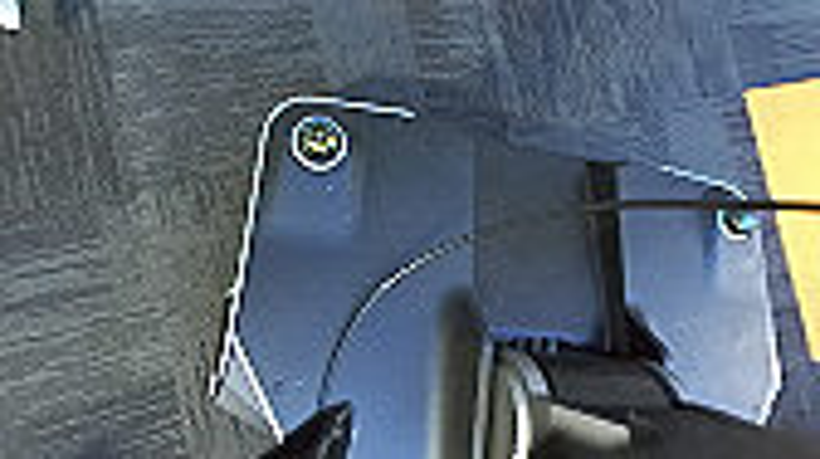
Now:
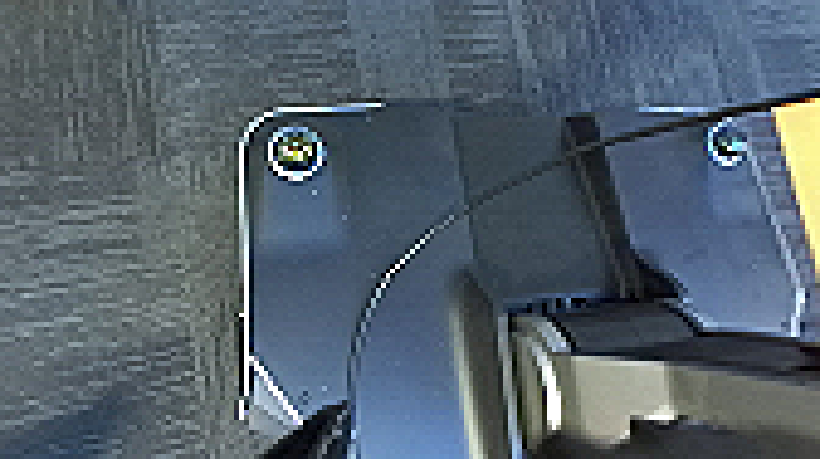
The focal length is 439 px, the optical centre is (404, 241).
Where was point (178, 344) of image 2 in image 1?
[162, 388]
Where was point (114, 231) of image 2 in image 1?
[82, 280]
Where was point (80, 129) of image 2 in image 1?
[33, 172]
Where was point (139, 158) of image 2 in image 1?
[101, 199]
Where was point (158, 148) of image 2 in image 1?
[122, 187]
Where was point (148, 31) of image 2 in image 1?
[99, 59]
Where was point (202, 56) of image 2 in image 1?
[161, 81]
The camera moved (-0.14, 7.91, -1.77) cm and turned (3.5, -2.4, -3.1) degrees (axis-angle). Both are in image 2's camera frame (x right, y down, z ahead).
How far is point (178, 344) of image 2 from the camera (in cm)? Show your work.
In image 1: (162, 388)
Lens distortion: small
With the camera's turn undone = (162, 388) rotated by (-3.5, 2.4, 3.1) degrees = (172, 402)
Disparity in y = 402 − 344 = 58 px
Pixels from centre = 402 − 241 = 161 px
Depth = (focal length × move down − pixels from centre × move ahead) ÷ disparity = (439 × 7.91 − 161 × (-1.77)) ÷ 58 = (3472.49 − (-284.97)) ÷ 58 = 3757.46 ÷ 58 = 64.8 cm
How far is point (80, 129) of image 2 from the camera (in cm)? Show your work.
In image 1: (33, 172)
Lens distortion: small
With the camera's turn undone = (33, 172) rotated by (-3.5, 2.4, 3.1) degrees = (70, 182)
Disparity in y = 182 − 129 = 53 px
Pixels from centre = 182 − 241 = -59 px
Depth = (focal length × move down − pixels from centre × move ahead) ÷ disparity = (439 × 7.91 − (-59) × (-1.77)) ÷ 53 = (3472.49 − 104.43) ÷ 53 = 3368.06 ÷ 53 = 63.5 cm
